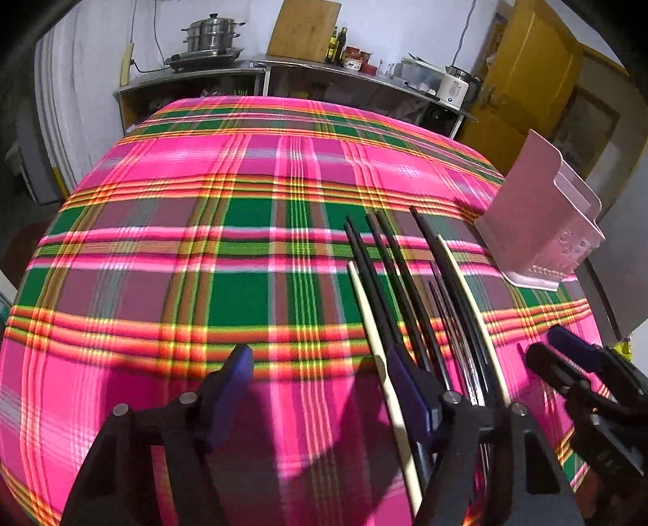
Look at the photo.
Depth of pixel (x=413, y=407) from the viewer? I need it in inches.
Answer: 3.1
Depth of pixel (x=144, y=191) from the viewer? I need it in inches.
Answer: 6.8
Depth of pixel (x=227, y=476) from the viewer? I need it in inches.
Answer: 3.4
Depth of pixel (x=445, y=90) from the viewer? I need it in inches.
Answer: 33.8
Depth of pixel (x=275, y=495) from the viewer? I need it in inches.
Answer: 3.3
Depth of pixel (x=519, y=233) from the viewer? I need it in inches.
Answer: 7.4
